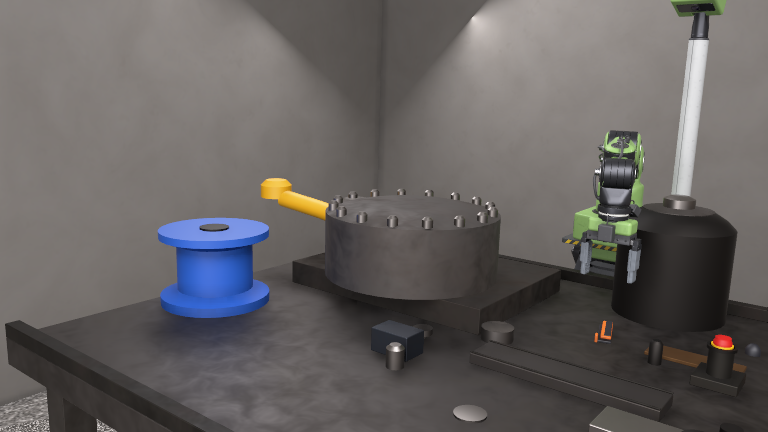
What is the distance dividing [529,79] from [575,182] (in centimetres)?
62.9

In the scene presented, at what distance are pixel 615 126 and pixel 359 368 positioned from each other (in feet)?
8.570

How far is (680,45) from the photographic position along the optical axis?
3.187m

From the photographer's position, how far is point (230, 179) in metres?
3.474

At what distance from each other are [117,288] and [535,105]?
236.6cm

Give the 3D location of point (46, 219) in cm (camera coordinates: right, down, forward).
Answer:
(-140.0, 1.5, 274.6)

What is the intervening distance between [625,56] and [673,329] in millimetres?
2202

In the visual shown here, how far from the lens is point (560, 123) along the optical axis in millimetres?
3613

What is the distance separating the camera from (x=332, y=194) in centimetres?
412.1

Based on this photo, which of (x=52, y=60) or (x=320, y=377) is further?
(x=52, y=60)

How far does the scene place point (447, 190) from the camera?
13.538ft

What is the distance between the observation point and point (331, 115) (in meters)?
4.012

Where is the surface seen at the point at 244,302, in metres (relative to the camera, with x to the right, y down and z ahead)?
(-0.326, 0.202, 1.547)

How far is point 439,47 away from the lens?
4.020m

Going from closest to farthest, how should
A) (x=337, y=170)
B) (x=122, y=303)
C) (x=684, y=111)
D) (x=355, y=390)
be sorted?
(x=355, y=390) → (x=684, y=111) → (x=122, y=303) → (x=337, y=170)

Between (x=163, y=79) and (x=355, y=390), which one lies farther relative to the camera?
(x=163, y=79)

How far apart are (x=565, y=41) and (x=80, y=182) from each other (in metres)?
2.501

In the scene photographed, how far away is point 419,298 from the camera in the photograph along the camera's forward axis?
1.488 meters

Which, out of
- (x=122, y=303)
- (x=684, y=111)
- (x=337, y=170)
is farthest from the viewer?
(x=337, y=170)

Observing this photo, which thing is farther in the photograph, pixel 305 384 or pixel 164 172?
pixel 164 172

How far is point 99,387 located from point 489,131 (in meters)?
3.065

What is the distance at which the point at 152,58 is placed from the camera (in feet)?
9.914

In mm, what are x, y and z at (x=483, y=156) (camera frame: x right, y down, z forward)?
(592, -354, 3936)
